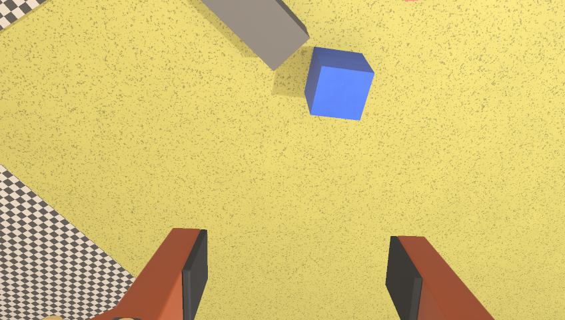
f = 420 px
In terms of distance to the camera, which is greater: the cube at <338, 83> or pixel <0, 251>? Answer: pixel <0, 251>
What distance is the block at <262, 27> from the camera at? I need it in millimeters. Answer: 331
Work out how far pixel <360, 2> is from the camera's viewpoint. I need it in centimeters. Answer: 35.7
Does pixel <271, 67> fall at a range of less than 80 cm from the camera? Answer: yes
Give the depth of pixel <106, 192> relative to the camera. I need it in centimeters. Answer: 45.1
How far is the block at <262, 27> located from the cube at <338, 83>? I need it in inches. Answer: 3.0
